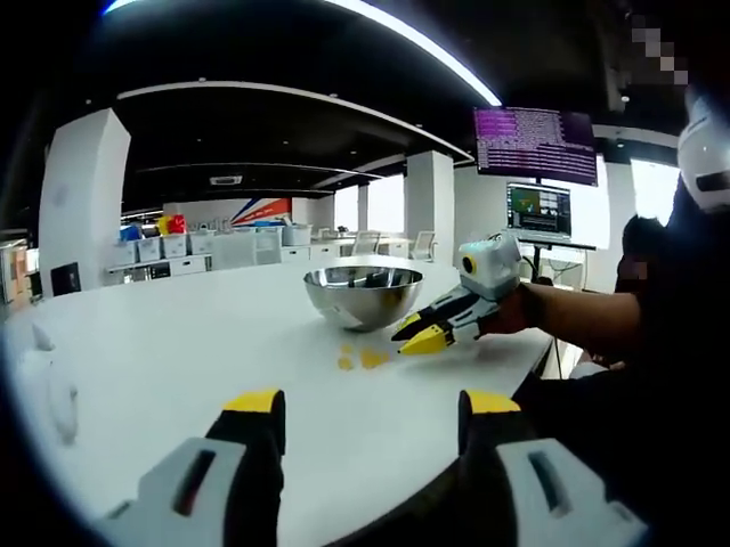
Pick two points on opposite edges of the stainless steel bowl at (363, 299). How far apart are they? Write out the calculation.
Actual size ≈ 15.5 cm
Opposite edges: (310, 298), (414, 298)
Apparent size = 414 - 310 = 104 px
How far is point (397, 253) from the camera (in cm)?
375.0
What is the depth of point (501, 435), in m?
0.062
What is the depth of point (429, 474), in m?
0.129
